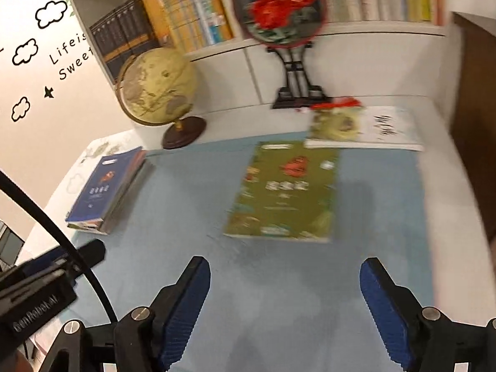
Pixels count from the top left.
Tell me the distance between the globe at column 156, row 81 and the blue book at column 106, row 186. Give it in cm. Roughly is fine. Digits only. -> 26
Looking at the picture, what's the actual width of the green book at column 286, row 191? Give it in cm. Roughly is fine. Digits only. -> 17
Between the smaller yellow-green book at column 336, row 124 and the green book at column 286, row 191, how far is it? Give it in cm. Roughly is fine. Digits only. -> 20
